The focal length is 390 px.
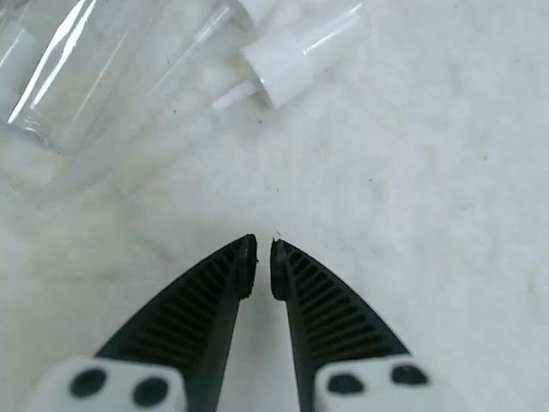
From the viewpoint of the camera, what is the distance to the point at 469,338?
0.431 feet

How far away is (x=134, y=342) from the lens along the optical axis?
0.283ft

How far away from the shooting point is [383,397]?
0.231 ft

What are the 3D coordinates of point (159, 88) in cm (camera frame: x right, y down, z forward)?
(-4.9, -4.7, 15.4)

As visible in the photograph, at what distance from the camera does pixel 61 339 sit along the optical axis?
15.3 cm

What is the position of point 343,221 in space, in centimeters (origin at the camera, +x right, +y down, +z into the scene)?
(2.2, 0.5, 14.0)

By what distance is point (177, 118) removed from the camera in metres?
0.15

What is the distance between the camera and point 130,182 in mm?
153

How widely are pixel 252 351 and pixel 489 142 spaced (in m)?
0.11

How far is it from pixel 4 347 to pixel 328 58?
170 millimetres

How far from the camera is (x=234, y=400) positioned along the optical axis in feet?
0.47

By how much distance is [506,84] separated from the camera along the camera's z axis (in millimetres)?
135

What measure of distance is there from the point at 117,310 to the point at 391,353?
0.11m

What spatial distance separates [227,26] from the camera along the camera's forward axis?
5.95 inches

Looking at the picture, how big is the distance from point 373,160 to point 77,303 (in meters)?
0.13

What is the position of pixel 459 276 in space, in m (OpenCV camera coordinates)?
(0.060, 0.024, 0.133)

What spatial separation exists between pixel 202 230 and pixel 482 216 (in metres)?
0.10

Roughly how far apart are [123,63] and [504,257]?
160 millimetres
